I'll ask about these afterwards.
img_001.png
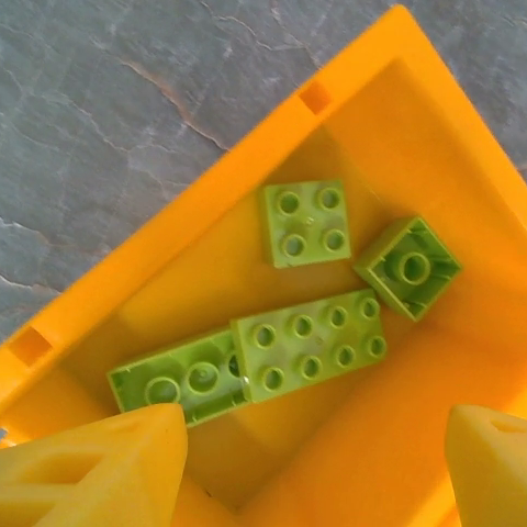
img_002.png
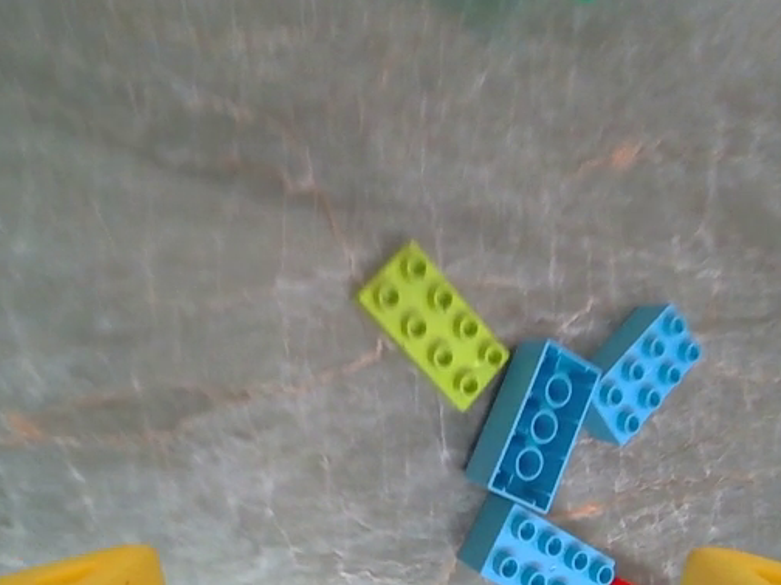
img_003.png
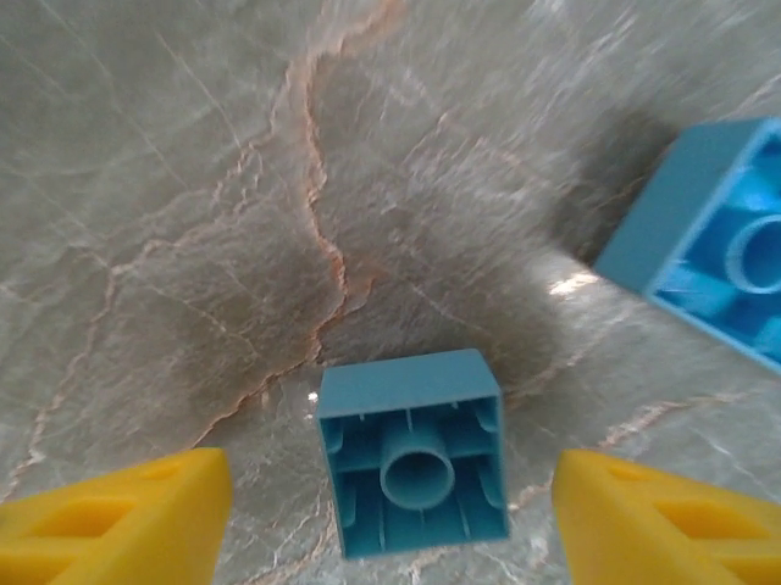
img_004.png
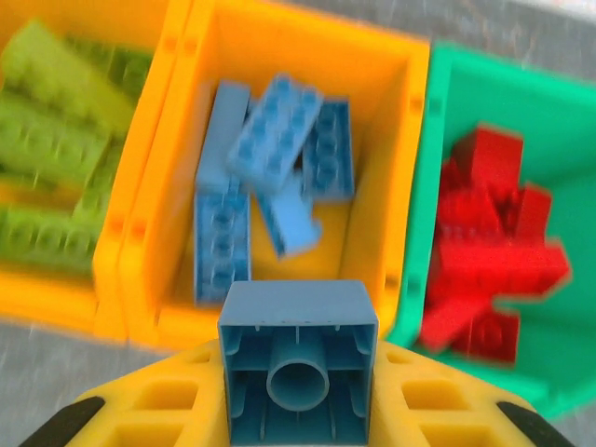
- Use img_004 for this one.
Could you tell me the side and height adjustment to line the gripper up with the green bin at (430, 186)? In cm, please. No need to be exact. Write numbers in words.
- right by six centimetres, then up by one centimetre
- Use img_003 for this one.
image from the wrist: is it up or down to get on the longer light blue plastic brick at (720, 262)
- up
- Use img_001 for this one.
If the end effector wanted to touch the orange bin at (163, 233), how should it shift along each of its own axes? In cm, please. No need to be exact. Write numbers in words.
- left by four centimetres, then up by three centimetres, then forward by two centimetres
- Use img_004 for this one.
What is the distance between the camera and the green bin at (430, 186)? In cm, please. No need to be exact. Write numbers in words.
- seventeen centimetres
